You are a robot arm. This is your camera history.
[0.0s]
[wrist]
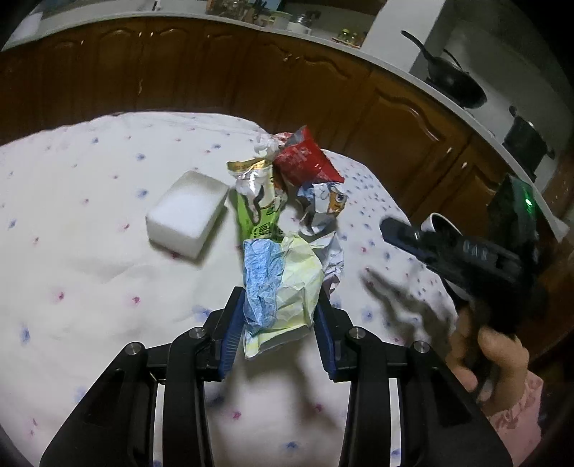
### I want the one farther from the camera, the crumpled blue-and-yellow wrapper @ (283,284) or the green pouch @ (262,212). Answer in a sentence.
Given the crumpled blue-and-yellow wrapper @ (283,284) and the green pouch @ (262,212), the farther one from the lens is the green pouch.

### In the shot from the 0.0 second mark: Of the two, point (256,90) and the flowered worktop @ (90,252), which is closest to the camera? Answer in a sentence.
Of the two, point (256,90) and the flowered worktop @ (90,252), the one nearest the camera is the flowered worktop @ (90,252).

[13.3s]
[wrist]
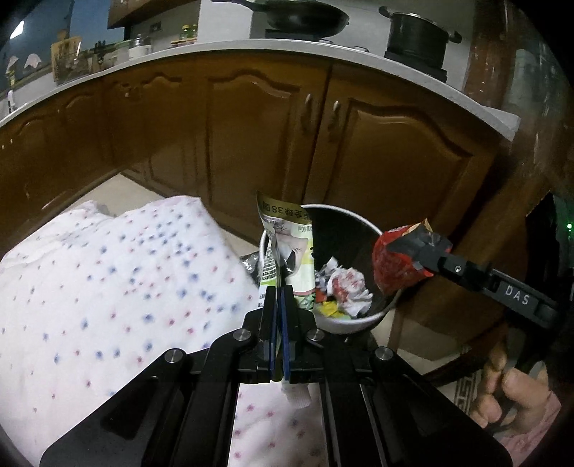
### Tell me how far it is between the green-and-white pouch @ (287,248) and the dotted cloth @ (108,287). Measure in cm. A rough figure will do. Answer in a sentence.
Between the green-and-white pouch @ (287,248) and the dotted cloth @ (108,287), the distance is 25 centimeters.

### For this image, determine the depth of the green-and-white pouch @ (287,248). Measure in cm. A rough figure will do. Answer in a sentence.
The green-and-white pouch @ (287,248) is at a depth of 14 centimeters.

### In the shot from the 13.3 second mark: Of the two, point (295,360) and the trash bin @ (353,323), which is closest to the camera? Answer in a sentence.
Weighing point (295,360) against the trash bin @ (353,323) for camera distance, the nearer is point (295,360).

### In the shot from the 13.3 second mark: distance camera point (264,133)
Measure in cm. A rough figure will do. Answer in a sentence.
From the look of it, point (264,133) is 59 centimeters from the camera.

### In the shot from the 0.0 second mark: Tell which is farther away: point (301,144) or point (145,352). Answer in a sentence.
As for point (301,144) and point (145,352), the farther away is point (301,144).

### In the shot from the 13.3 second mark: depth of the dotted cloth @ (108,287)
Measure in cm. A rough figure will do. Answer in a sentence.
From the look of it, the dotted cloth @ (108,287) is 22 centimeters from the camera.

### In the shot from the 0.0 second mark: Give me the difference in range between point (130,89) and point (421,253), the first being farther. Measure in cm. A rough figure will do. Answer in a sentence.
The depth of point (130,89) minus the depth of point (421,253) comes out to 70 centimeters.

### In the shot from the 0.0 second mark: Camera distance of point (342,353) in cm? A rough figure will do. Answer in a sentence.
Measured from the camera, point (342,353) is 7 centimeters away.

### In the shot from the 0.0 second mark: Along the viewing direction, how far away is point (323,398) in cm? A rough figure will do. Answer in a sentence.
The distance between the camera and point (323,398) comes out to 13 centimeters.

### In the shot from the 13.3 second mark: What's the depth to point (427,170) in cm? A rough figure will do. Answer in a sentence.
Seen from the camera, point (427,170) lies at a depth of 43 centimeters.

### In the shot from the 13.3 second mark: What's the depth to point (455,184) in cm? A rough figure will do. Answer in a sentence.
The camera sees point (455,184) at a depth of 40 centimeters.

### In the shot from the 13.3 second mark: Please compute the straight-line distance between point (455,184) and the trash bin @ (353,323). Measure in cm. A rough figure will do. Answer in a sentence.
Point (455,184) and the trash bin @ (353,323) sit about 46 centimeters from each other.

